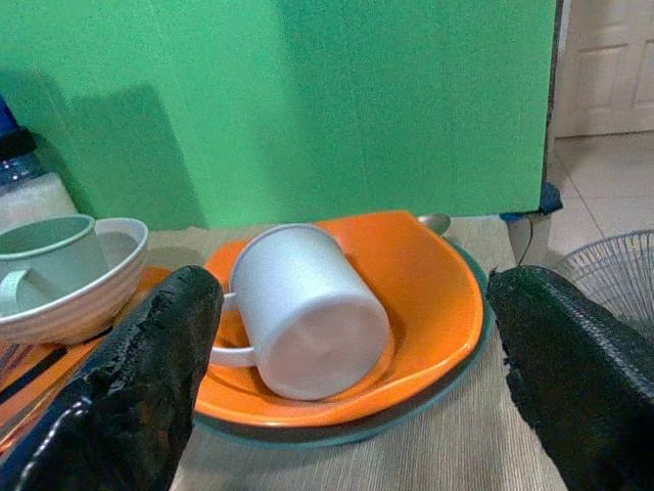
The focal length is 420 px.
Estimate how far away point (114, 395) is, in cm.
6.1
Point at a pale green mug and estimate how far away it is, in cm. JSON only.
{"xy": [51, 256], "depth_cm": 31.4}
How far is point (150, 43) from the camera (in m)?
0.41
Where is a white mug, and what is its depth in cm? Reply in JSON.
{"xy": [314, 321], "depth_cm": 21.7}
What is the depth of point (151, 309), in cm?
7.8
